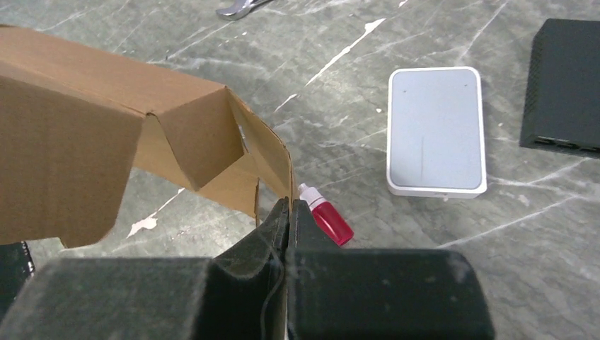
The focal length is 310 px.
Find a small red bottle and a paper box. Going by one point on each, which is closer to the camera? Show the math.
Small red bottle: pixel (328, 222), depth ≈ 23.7 cm
Paper box: pixel (93, 141), depth ≈ 9.9 cm
Depths: 9.9 < 23.7
Closer: paper box
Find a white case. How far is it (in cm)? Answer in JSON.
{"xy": [435, 130], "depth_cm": 23.5}
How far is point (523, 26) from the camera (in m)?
0.265
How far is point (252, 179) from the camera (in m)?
0.260
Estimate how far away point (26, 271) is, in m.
0.311
